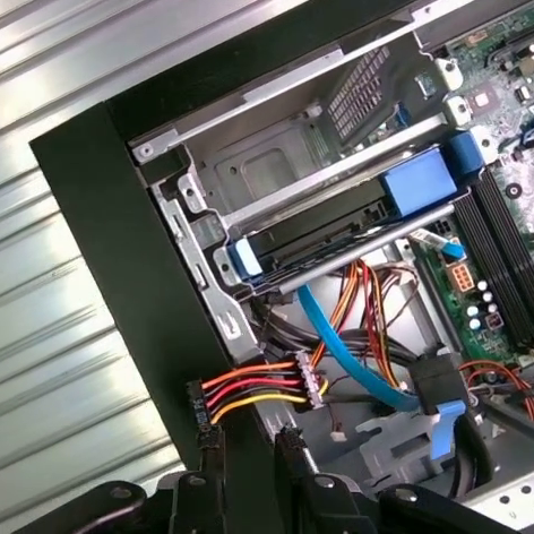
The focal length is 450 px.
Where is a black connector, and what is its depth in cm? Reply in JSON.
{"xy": [437, 380], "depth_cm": 13.7}
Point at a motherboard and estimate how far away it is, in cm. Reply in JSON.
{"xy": [510, 293], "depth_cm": 32.4}
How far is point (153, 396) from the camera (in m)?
0.18
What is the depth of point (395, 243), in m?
0.34
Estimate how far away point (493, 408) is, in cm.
29.5
